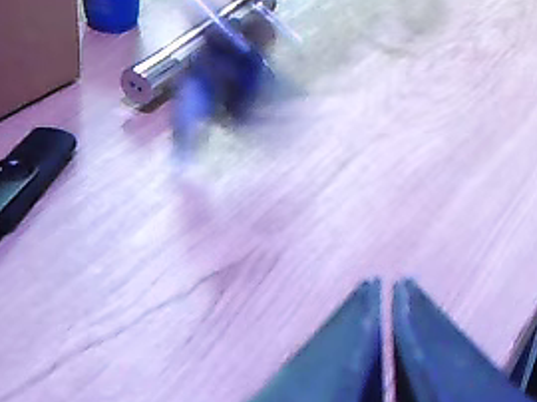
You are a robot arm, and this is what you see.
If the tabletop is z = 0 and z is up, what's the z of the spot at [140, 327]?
The spot at [140, 327] is 0.0 cm above the tabletop.
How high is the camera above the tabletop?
The camera is 22.5 cm above the tabletop.
